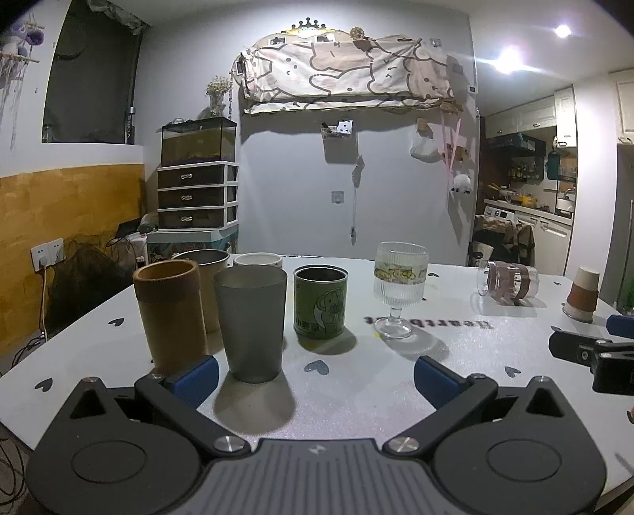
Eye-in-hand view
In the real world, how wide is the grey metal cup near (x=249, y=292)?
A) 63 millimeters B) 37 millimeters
A

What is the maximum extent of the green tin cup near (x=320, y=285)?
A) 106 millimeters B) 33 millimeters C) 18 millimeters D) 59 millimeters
A

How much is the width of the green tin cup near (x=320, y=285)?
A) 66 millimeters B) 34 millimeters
A

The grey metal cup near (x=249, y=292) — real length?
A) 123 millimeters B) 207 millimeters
A

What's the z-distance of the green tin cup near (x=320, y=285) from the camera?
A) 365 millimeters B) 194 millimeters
A

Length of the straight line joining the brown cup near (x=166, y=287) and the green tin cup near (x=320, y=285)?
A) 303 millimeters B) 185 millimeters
B

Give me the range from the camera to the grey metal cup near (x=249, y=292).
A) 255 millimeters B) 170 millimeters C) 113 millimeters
A

